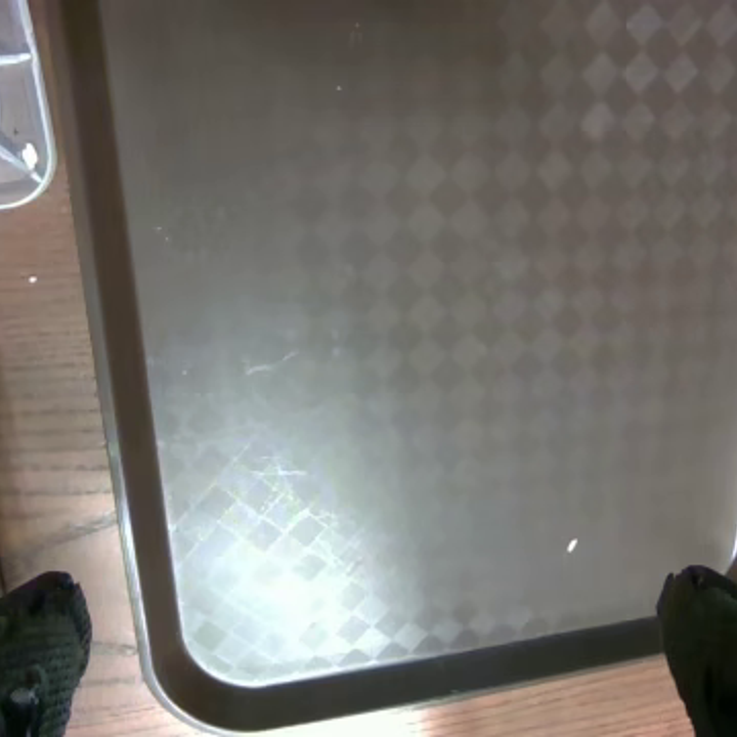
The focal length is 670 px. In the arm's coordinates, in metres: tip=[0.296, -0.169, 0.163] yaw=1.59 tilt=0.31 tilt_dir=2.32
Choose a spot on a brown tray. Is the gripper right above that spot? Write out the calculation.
Brown tray: at (449, 211)
Spot straight below the gripper: (263, 350)
Error right in the picture ≈ 0.072 m
Error up in the picture ≈ 0.052 m
Picture right, in the arm's axes = (cos(yaw), sin(yaw)) = (cos(1.59), sin(1.59)) = (-0.019, 1.000)
Picture up, in the arm's axes = (-sin(yaw), cos(yaw)) = (-1.000, -0.019)
Move = error right × picture right + error up × picture up = 0.072 × (-0.019, 1.000) + 0.052 × (-1.000, -0.019) = (-0.053, 0.071) m
Goal = tip + move = (0.296, -0.169) + (-0.053, 0.071) = (0.243, -0.098) m
Distance to move = √((-0.053)² + 0.071²) = 0.089 m
Lined up (within 0.02 m)? 0.089 ≥ 0.02, so no
